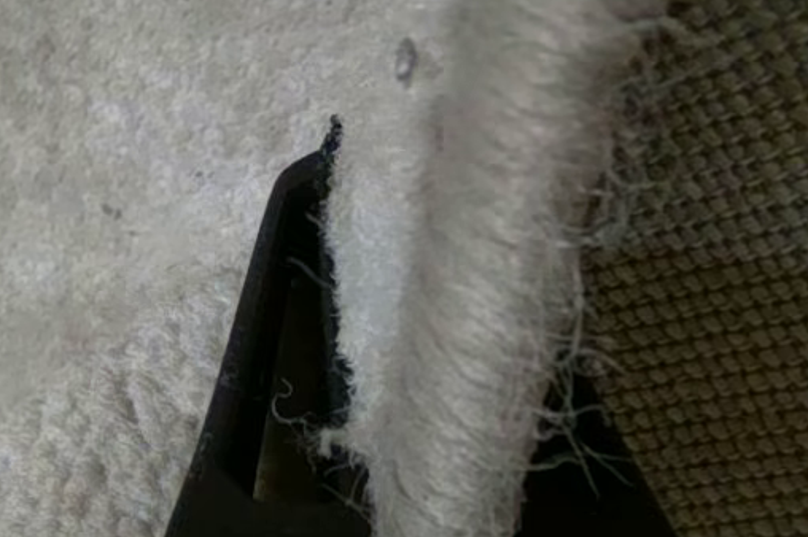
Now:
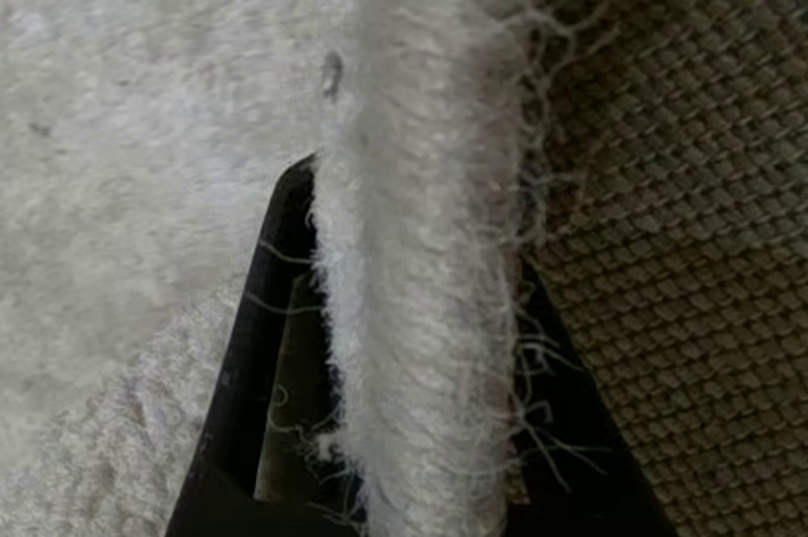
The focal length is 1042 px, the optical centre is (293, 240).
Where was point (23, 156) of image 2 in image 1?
[93, 235]
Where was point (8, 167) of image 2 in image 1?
[78, 244]
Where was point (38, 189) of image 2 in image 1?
[106, 266]
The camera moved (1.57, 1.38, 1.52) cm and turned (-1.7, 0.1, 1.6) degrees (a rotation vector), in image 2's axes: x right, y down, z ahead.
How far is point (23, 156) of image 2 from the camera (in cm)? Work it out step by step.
Same point in image 1: (93, 235)
Lens distortion: small
With the camera's turn undone = (93, 235) rotated by (1.7, -0.1, -1.6) degrees = (91, 210)
Disparity in x = 91 - 23 = 68 px
Pixels from centre = 91 - 293 = -202 px
Depth = (focal length * move right - pixels from centre * move ahead) / disparity = (1042 * 1.57 - (-202) * 1.52) / 68 = (1635.94 - (-307.04)) / 68 = 1942.98 / 68 = 28.6 cm
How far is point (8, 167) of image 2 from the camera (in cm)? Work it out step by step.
Same point in image 1: (78, 244)
Lens distortion: small
With the camera's turn undone = (78, 244) rotated by (1.7, -0.1, -1.6) degrees = (76, 219)
Disparity in x = 76 - 8 = 68 px
Pixels from centre = 76 - 293 = -217 px
Depth = (focal length * move right - pixels from centre * move ahead) / disparity = (1042 * 1.57 - (-217) * 1.52) / 68 = (1635.94 - (-329.84)) / 68 = 1965.78 / 68 = 28.9 cm
